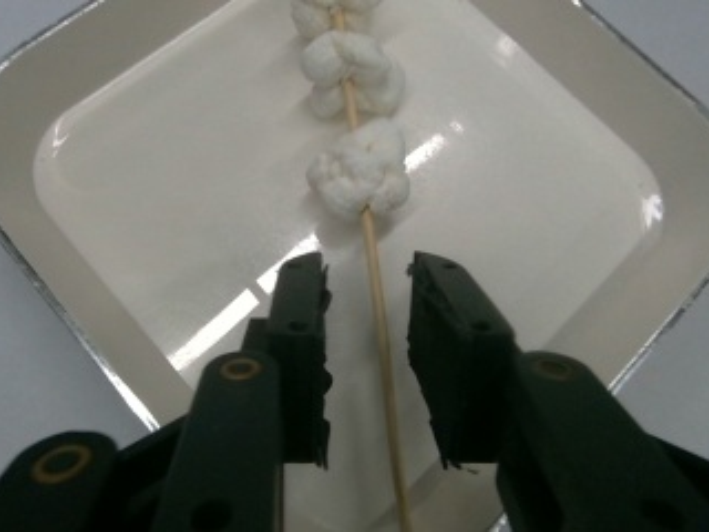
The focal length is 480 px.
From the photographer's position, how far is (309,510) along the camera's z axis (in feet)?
0.349

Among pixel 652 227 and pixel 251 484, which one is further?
pixel 652 227

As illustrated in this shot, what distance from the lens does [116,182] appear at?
118mm

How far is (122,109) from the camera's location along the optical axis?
12.4 cm

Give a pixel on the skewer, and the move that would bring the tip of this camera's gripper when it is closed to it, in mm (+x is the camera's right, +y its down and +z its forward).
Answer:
[377,300], offset (4, 2, 3)

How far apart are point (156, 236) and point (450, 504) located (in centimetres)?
9.4

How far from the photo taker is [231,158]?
4.92 inches

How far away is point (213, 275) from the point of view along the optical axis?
11.7 centimetres

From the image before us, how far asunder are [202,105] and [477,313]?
95 mm

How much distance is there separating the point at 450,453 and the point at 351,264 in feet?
0.194

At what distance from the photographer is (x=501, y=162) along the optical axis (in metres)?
0.136

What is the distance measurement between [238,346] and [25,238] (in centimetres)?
5.4

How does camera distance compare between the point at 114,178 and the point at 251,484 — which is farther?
the point at 114,178

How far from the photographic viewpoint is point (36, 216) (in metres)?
0.110

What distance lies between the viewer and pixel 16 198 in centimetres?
10.8

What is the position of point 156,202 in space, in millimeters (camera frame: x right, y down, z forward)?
(-51, -16, 119)

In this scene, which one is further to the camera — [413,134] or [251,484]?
[413,134]

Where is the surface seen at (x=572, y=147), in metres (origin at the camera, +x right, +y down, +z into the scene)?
(0.061, -0.034, 0.141)
